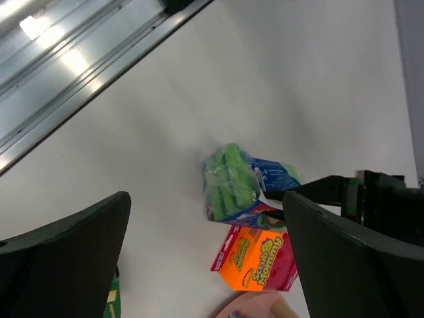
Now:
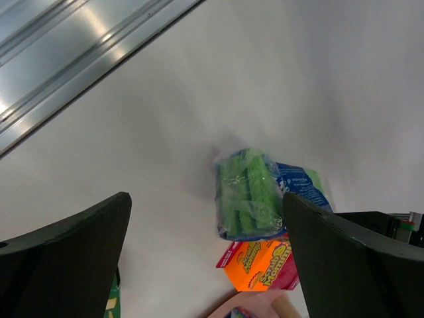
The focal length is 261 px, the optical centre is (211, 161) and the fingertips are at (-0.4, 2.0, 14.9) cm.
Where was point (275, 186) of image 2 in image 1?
[250, 170]
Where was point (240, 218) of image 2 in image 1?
[224, 200]
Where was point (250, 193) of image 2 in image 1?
[228, 176]
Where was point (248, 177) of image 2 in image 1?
[226, 165]
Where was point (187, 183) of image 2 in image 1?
[177, 185]
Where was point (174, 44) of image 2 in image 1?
[154, 65]
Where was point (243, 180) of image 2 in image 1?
[222, 168]
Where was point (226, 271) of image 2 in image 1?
[221, 273]
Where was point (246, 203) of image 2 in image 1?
[226, 184]
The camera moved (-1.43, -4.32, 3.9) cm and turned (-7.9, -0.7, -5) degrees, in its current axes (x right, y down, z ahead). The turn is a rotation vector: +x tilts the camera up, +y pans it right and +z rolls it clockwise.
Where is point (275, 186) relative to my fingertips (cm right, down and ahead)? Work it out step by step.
Match in image 1: (250, 170)
Lens distortion: small
Without the rotation = (250, 170) rotated by (7.9, 0.7, 5) degrees = (254, 137)
Parallax in y = 137 - 186 = -49 px
Pixels from centre = 137 - 161 = -24 px
Depth = (focal length * move down - pixels from centre * move ahead) / parallax = (261 * (-4.32) - (-24) * 3.9) / (-49) = (-1127.52 - (-93.6)) / (-49) = -1033.92 / (-49) = 21.1 cm
Right of the camera = (x - centre x) * depth / focal length = (275 - 211) * 21.1 / 261 = 5.2 cm
Down from the camera = (y - centre y) * depth / focal length = (186 - 161) * 21.1 / 261 = 2.0 cm
From the fingertips = (right, down, depth) - fingertips = (5.2, 2.0, 21.1) - (-0.4, 2.0, 14.9) = (5.6, 0.0, 6.2) cm
Is that point where the fingertips would close? no
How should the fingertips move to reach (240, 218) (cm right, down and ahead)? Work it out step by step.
Match in image 1: (224, 200)
Lens distortion: small
Without the rotation = (224, 200) rotated by (7.9, 0.7, 5) degrees = (225, 165)
Parallax in y = 165 - 218 = -53 px
Pixels from centre = 165 - 161 = 4 px
Depth = (focal length * move down - pixels from centre * move ahead) / parallax = (261 * (-4.32) - 4 * 3.9) / (-53) = (-1127.52 - 15.6) / (-53) = -1143.12 / (-53) = 21.6 cm
Right of the camera = (x - centre x) * depth / focal length = (240 - 211) * 21.6 / 261 = 2.4 cm
Down from the camera = (y - centre y) * depth / focal length = (218 - 161) * 21.6 / 261 = 4.7 cm
From the fingertips = (right, down, depth) - fingertips = (2.4, 4.7, 21.6) - (-0.4, 2.0, 14.9) = (2.8, 2.7, 6.7) cm
Is that point where the fingertips would close? no
